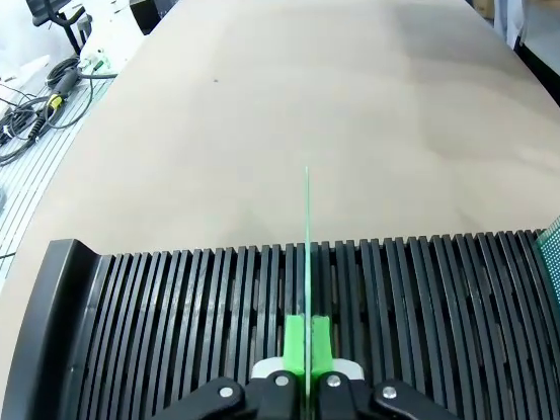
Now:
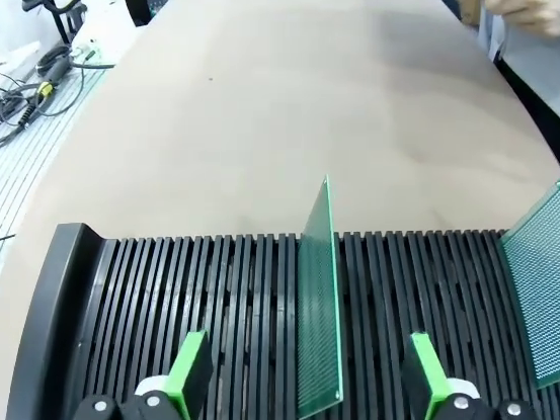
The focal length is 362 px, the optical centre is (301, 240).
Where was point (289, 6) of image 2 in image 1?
[297, 3]
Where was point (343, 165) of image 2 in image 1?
[359, 164]
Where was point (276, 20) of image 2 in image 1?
[284, 18]
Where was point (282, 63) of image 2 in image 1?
[290, 60]
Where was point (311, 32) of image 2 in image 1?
[320, 27]
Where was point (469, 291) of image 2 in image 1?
[504, 302]
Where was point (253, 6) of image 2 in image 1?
[260, 5]
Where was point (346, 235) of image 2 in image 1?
[363, 242]
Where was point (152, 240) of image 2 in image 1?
[148, 254]
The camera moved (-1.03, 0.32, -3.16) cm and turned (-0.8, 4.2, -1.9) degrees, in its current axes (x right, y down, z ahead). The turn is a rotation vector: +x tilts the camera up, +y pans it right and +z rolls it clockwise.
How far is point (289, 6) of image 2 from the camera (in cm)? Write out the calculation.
Match in image 1: (297, 3)
Lens distortion: too large to triangulate
Estimated depth: about 57.0 cm
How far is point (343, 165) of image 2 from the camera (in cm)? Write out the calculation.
Match in image 1: (359, 164)
Lens distortion: small
Without the rotation = (359, 164) rotated by (0.8, -4.2, 1.9) degrees = (335, 161)
Disparity in x = 335 - 343 = -8 px, too small to triangulate
Estimated depth: about 32.9 cm
